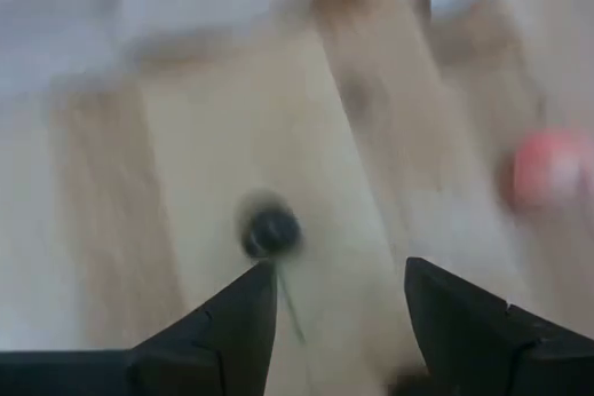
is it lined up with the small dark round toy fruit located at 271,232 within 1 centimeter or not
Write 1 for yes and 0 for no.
0
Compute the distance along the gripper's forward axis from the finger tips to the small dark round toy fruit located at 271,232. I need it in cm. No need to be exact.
About 3 centimeters.
